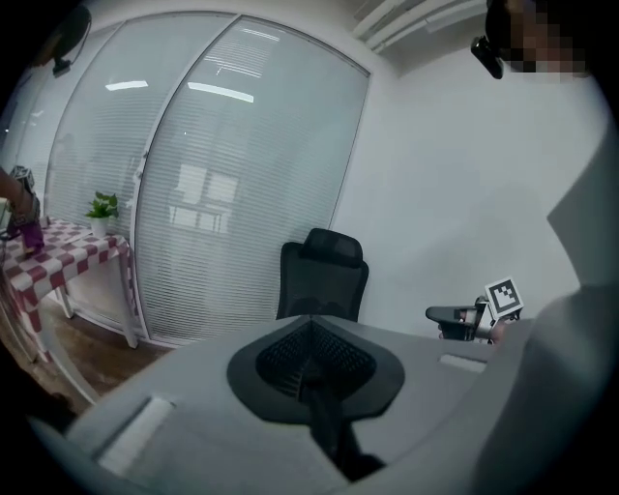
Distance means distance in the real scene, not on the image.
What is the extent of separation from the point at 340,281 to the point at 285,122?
924 mm

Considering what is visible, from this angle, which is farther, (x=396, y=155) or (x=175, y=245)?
(x=396, y=155)

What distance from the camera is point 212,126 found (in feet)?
1.654

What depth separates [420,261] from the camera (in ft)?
2.062

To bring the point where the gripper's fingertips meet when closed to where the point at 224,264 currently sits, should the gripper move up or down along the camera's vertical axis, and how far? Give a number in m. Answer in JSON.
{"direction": "down", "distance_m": 0.046}

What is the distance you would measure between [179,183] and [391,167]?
117.3cm

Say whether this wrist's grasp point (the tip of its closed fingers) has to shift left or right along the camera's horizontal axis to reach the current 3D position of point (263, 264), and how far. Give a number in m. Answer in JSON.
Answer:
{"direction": "left", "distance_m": 0.267}

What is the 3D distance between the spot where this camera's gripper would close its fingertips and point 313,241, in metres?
0.659

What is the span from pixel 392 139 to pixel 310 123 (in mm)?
545

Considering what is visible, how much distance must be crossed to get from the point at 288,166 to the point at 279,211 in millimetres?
243

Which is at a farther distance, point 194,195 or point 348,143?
point 348,143

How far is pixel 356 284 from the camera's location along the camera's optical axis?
81.1cm

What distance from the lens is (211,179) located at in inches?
22.84

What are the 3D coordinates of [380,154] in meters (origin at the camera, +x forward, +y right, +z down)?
(0.834, 0.478, -0.619)

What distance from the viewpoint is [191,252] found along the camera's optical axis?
622mm

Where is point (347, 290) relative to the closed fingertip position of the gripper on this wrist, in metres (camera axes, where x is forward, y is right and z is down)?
(0.676, 0.206, 0.199)

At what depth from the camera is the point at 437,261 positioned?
0.553 meters

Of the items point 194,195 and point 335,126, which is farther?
point 335,126

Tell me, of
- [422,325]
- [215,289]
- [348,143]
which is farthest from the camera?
[348,143]

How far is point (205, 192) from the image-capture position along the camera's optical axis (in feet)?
1.922

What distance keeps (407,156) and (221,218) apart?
1.108 m

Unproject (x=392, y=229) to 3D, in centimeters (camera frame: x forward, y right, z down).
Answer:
(78.1, 48.0, -9.4)

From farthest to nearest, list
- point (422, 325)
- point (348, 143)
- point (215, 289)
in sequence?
1. point (348, 143)
2. point (215, 289)
3. point (422, 325)

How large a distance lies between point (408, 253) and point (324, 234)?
468mm

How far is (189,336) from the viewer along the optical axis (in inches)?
27.59

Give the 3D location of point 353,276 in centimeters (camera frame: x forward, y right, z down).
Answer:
(81.9, 25.5, 18.2)

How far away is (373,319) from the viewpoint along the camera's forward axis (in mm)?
798
